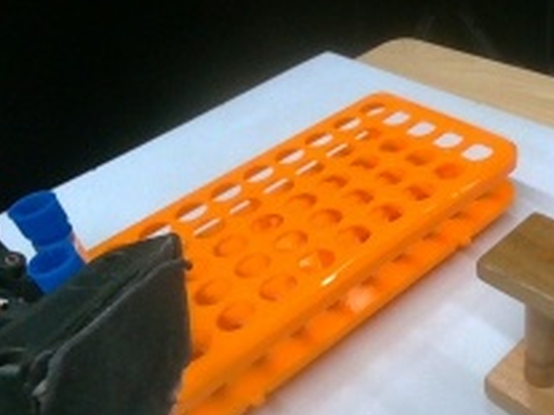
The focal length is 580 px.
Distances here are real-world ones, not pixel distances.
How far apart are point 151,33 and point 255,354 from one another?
3.402 ft

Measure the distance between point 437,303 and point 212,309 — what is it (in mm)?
114

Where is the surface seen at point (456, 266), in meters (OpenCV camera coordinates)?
(0.099, 0.033, 0.310)

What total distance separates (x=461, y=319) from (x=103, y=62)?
100.1 centimetres

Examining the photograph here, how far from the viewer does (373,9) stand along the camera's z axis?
1511mm

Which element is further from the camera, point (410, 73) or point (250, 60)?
point (250, 60)

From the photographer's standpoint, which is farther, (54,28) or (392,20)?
(392,20)

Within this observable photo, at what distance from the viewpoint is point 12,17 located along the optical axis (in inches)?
40.46

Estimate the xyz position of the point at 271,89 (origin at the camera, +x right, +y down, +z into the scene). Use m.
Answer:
(-0.002, -0.109, 0.555)

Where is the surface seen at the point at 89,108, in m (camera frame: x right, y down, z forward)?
(-0.332, -0.180, 1.151)

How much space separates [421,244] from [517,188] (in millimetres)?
95

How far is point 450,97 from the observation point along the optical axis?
0.462 m

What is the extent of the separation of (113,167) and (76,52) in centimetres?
67.5

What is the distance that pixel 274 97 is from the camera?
1.773 ft

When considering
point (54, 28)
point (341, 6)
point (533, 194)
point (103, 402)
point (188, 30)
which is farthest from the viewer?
point (341, 6)

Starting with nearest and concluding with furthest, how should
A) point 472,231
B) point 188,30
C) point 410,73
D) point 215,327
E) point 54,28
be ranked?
point 215,327
point 472,231
point 410,73
point 54,28
point 188,30

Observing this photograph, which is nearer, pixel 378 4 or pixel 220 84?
pixel 220 84

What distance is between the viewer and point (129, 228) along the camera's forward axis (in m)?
0.336

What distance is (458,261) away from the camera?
0.313m

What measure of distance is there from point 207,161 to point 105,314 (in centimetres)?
40.9

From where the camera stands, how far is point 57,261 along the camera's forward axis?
21.1 cm

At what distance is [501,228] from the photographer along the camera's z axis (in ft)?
1.058

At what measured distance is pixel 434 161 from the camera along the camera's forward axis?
0.311 meters
